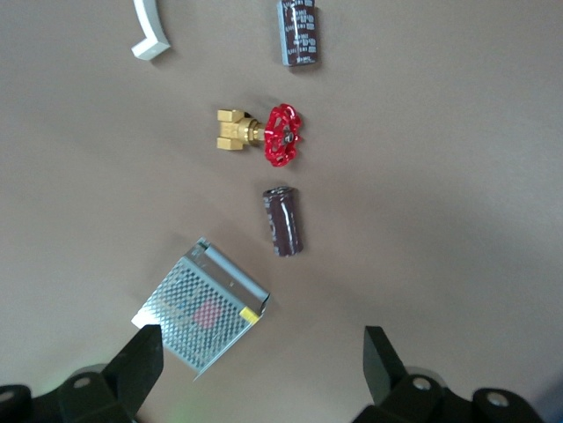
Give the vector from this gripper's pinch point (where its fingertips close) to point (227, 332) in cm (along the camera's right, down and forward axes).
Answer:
(-4.9, 6.0, 19.0)

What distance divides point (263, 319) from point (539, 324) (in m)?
0.279

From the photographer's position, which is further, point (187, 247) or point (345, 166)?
point (187, 247)

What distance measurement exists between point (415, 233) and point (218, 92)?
0.226 m

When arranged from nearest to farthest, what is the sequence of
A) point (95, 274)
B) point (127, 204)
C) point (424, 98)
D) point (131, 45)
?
point (424, 98), point (131, 45), point (127, 204), point (95, 274)

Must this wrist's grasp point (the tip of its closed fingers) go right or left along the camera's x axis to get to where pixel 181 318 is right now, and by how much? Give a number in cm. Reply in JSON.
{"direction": "left", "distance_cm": 9.8}

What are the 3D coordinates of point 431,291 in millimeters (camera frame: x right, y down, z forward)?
(147, 76, 339)

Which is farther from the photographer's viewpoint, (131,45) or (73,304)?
(73,304)

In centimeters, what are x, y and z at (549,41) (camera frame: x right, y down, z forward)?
(20.1, -13.1, 25.7)

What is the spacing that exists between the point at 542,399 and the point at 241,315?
32.8 centimetres

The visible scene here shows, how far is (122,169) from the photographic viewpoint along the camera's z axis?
35.5cm

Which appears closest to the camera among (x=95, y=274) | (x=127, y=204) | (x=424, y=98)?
(x=424, y=98)

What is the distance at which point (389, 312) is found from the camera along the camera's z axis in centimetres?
35.5

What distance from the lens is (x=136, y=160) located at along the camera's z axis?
1.146ft

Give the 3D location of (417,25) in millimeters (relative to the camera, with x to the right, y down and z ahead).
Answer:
(106, -150, 269)

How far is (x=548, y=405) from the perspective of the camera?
1.171 feet

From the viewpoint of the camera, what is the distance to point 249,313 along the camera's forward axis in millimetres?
341

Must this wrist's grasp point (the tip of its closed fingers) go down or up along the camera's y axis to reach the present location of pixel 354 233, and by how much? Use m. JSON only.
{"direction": "up", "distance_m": 0.044}

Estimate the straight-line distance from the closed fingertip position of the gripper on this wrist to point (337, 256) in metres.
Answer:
0.193

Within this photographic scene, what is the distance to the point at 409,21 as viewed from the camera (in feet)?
0.883

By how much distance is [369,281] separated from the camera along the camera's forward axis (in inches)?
13.67

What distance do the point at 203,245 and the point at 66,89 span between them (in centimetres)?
20.7

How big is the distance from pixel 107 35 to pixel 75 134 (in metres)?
0.105

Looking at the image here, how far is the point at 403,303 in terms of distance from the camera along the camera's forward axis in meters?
0.348

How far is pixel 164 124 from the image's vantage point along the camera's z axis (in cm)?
33.2

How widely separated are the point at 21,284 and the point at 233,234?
0.298 metres

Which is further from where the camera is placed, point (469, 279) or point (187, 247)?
point (187, 247)
